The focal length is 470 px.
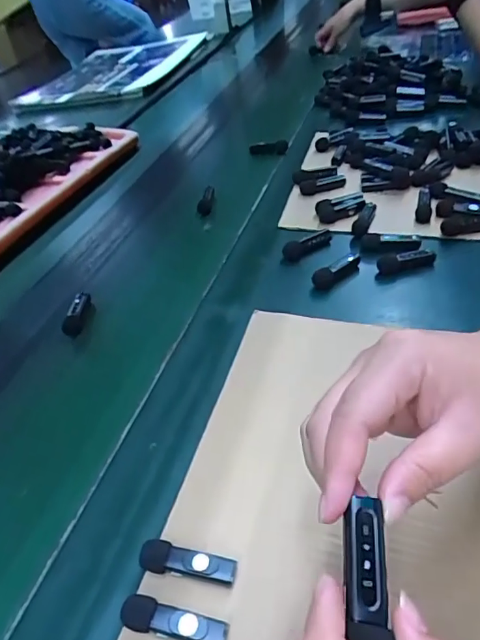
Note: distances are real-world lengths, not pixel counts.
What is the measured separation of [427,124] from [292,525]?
711mm

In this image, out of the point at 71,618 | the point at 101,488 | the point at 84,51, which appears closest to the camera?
the point at 71,618

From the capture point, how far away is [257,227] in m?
0.59

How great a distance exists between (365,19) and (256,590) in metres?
1.20

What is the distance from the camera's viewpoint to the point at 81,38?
204.1 cm

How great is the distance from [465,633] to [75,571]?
0.26m

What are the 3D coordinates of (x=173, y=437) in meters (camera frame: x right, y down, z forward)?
(-0.055, 0.098, 0.388)

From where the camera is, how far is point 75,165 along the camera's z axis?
2.770ft

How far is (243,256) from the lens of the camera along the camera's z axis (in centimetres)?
55.5

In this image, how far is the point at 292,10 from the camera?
6.716 ft

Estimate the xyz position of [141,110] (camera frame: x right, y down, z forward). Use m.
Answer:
(-0.260, -0.549, 1.243)

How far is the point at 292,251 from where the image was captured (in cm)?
55.1

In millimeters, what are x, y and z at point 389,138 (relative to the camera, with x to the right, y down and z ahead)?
(219, -266, 697)

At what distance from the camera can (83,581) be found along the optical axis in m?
0.32

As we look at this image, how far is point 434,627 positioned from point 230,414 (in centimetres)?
20.7

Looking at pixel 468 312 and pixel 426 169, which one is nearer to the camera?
pixel 468 312

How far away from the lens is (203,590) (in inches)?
11.79

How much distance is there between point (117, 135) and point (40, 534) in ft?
2.31

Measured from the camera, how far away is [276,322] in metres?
0.47

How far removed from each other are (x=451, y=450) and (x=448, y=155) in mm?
576

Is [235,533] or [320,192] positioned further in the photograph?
[320,192]

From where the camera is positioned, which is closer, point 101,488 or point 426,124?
point 101,488

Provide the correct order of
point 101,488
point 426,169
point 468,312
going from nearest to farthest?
point 101,488 → point 468,312 → point 426,169
